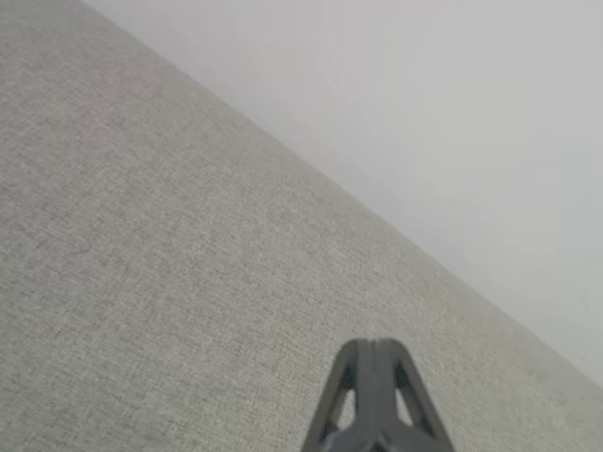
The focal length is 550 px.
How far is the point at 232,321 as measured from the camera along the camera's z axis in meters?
0.263

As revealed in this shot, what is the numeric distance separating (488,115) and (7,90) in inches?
17.93

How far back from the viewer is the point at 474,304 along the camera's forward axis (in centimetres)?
44.6

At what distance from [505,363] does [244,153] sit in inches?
9.66

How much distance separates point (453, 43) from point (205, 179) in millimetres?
343

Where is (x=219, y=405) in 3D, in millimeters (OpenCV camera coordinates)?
(-33, 73, 225)

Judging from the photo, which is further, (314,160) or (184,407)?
(314,160)

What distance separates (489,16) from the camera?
21.40 inches

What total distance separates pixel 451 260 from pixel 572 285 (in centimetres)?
16.6

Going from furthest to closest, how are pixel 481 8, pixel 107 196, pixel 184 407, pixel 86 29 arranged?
pixel 481 8 → pixel 86 29 → pixel 107 196 → pixel 184 407

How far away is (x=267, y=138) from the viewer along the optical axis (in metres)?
0.458

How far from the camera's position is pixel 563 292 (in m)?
0.689

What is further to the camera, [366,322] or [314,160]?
[314,160]

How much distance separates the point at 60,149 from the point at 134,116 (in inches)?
2.85

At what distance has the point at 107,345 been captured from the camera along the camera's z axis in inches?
8.61

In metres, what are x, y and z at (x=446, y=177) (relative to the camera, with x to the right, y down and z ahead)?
(0.168, -0.056, 0.632)

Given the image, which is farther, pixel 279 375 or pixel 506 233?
pixel 506 233

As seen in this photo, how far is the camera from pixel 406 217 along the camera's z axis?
0.663m

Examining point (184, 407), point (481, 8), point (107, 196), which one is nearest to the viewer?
point (184, 407)

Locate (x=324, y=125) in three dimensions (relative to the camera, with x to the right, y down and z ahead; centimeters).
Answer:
(2.7, -10.9, 62.1)

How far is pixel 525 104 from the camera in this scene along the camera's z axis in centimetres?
58.0

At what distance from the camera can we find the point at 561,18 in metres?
0.534

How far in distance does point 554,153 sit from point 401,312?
14.05 inches
